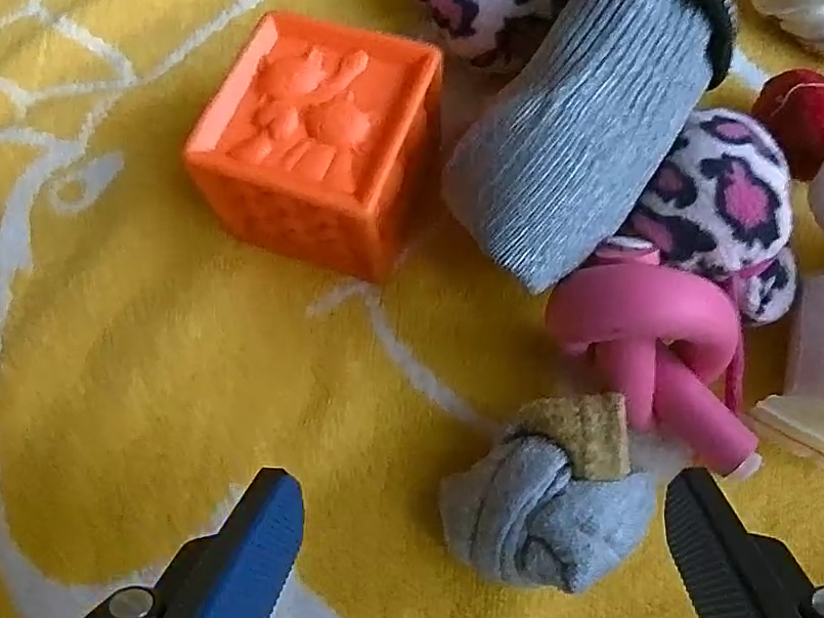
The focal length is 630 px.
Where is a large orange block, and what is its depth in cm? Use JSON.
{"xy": [316, 139], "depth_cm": 14.6}
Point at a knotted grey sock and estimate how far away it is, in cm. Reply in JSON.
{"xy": [547, 523], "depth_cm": 13.9}
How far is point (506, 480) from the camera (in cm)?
14.5
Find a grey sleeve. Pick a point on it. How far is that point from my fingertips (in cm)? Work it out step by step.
Where the fingertips would meet: pixel (483, 475), depth ≈ 13.1 cm
Grey sleeve: pixel (577, 134), depth ≈ 13.4 cm
Ahead = object depth - fingertip depth = 13.4 - 13.1 = 0.3 cm
Right of the fingertips ≈ 2.1 cm
Down from the fingertips ≈ -7.4 cm
Distance = √(ahead² + right² + down²) = √(0.3² + 2.1² + (-7.4)²) = 7.7 cm
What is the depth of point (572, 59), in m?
0.140
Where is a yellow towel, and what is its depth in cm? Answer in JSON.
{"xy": [117, 328], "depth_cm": 17.4}
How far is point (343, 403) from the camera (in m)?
0.175
